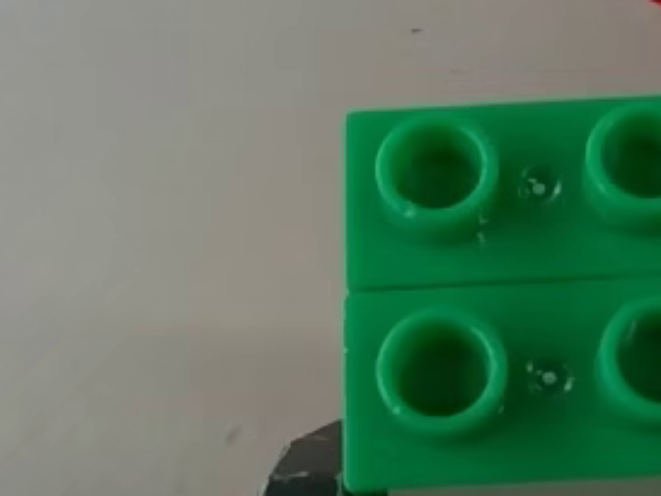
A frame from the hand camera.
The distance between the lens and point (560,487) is 7.4cm.
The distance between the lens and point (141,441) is 15.4cm.
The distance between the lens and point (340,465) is 8.3cm.
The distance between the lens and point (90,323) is 16.7cm.
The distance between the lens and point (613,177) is 8.5cm.
